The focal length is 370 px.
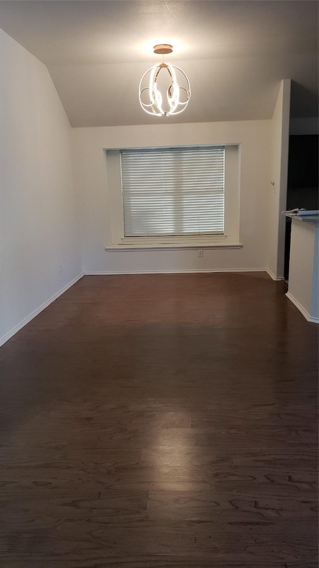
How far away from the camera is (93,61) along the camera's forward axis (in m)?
4.35

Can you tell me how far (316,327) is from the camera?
11.2 ft

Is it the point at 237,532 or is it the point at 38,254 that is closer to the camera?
the point at 237,532

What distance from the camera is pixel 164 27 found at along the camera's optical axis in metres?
3.48

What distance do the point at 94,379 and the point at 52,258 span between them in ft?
7.62

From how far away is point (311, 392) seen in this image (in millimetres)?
2389

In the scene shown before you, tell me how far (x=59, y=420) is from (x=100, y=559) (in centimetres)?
94

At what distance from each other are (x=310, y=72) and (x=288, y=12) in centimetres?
141

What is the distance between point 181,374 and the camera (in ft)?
8.80

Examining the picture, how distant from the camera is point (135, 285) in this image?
523 centimetres

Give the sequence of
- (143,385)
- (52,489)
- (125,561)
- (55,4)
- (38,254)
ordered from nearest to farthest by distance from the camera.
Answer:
(125,561) → (52,489) → (143,385) → (55,4) → (38,254)

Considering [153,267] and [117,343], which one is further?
[153,267]

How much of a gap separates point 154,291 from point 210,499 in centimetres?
339

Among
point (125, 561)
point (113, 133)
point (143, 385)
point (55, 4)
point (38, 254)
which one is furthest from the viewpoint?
point (113, 133)

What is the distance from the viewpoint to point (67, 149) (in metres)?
5.34

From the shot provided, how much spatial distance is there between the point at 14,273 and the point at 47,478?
2.27 m

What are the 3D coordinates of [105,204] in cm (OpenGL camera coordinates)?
(-83, 121, -573)

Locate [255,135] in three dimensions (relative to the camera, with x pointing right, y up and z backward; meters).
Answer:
(1.38, 2.14, -5.40)

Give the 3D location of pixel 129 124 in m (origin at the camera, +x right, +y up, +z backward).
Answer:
(-0.44, 2.31, -5.45)

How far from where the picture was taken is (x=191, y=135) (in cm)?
548

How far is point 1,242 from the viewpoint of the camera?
329 centimetres

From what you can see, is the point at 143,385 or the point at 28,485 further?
the point at 143,385

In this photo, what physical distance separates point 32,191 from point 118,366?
2.23m
